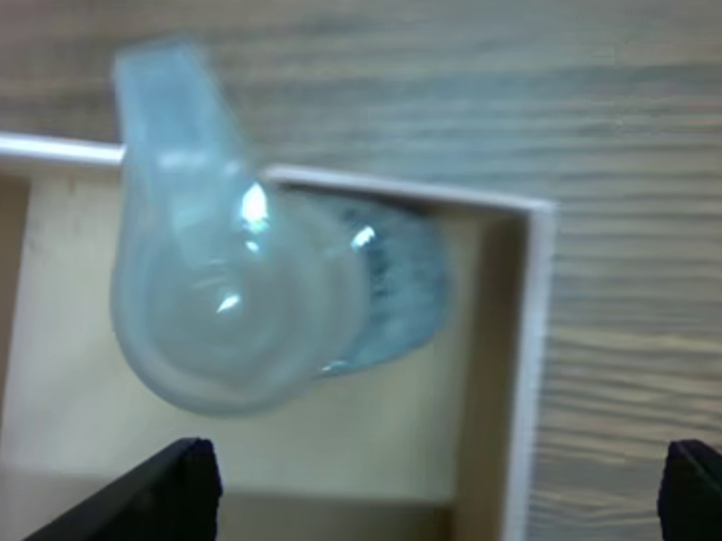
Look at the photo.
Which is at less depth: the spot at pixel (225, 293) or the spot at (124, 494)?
spot at (124, 494)
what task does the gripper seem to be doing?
picking from or placing into a box
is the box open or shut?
The box is open at the top, with its pale inside visible.
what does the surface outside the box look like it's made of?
It looks like wood, or a wood-grain finish.
